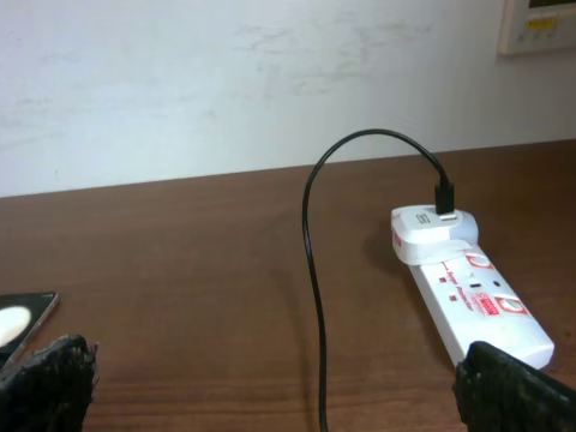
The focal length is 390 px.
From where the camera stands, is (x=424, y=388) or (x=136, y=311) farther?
(x=136, y=311)

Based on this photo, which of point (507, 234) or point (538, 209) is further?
point (538, 209)

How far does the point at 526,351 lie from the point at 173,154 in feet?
1.705

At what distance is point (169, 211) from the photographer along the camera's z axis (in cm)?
53.3

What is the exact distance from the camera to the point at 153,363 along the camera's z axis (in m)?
0.309

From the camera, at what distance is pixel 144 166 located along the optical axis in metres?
0.615

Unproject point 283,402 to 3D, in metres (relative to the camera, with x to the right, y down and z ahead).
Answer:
(-0.003, 0.130, 0.271)

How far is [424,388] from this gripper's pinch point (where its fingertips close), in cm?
21.8

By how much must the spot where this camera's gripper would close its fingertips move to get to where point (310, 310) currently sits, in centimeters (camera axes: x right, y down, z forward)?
(2.2, 4.9, 25.2)

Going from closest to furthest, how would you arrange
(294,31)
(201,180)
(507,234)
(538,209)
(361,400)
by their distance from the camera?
(361,400)
(507,234)
(538,209)
(294,31)
(201,180)

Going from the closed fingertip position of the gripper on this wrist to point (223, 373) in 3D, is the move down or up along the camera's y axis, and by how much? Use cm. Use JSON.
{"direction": "down", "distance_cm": 8.6}

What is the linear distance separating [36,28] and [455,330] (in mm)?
612

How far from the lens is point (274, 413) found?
0.867 feet

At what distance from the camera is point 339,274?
0.385 m

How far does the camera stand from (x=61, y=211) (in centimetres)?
56.4

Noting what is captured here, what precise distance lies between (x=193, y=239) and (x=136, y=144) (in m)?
0.227

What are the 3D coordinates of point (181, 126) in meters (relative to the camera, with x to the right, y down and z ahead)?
(-0.161, -0.136, 0.587)

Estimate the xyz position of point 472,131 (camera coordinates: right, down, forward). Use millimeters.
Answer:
(288, -133, 614)

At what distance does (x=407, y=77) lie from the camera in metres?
0.568

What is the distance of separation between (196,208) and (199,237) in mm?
79

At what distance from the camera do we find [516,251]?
393 millimetres

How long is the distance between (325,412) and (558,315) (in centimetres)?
20.7

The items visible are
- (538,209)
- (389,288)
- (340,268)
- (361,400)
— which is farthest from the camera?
(538,209)

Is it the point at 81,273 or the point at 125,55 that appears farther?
the point at 125,55

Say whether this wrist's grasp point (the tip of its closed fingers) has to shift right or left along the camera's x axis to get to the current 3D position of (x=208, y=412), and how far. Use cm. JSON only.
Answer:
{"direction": "left", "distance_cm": 5.3}

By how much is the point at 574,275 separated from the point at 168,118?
0.532 metres

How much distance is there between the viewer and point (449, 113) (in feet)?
1.962
